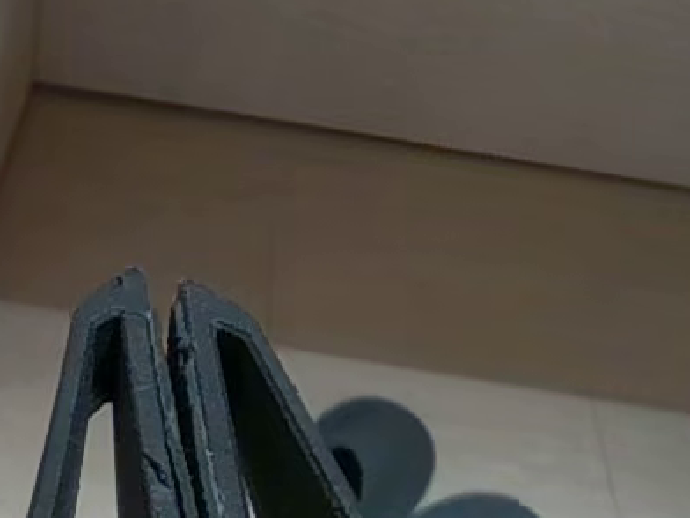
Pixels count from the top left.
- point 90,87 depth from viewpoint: 1.353 m.
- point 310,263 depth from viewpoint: 1.200 m.
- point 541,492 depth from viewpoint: 1.032 m.
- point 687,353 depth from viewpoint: 1.229 m.
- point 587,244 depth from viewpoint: 1.340 m.
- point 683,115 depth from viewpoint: 1.413 m.
